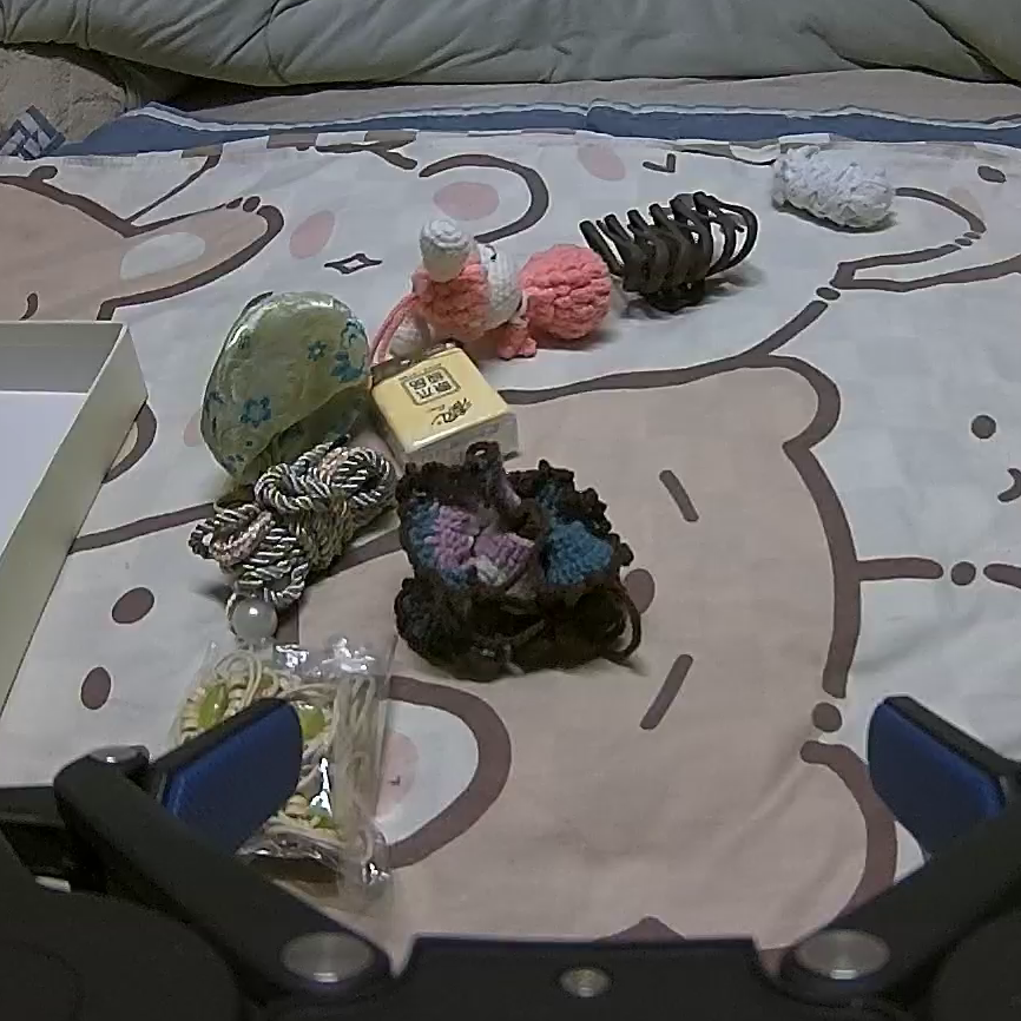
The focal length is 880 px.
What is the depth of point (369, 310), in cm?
49.4
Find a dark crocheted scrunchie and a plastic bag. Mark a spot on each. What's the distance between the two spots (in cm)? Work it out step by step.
Dark crocheted scrunchie: pixel (516, 560), depth ≈ 31.7 cm
Plastic bag: pixel (327, 836), depth ≈ 25.8 cm
Difference in the image plane ≈ 10.3 cm
Depth difference = 31.7 - 25.8 = 5.9 cm
Total distance = √(difference in the image plane² + depth difference²) = √(10.3² + 5.9²) = 11.9 cm
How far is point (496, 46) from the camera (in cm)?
74.2
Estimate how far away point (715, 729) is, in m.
0.316
